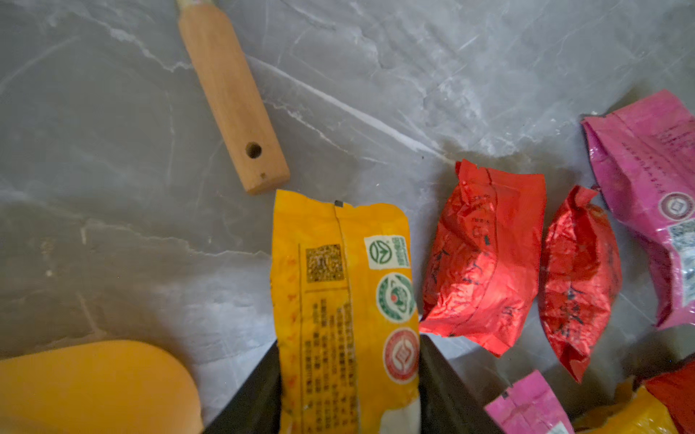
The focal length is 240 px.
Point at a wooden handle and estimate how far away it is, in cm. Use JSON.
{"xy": [208, 35], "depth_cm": 10.7}
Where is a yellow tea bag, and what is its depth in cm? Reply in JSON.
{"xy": [341, 286], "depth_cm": 7.7}
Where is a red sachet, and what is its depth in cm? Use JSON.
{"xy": [481, 279], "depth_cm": 12.2}
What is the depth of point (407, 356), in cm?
7.2
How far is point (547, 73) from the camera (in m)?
0.157
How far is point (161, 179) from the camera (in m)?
0.125
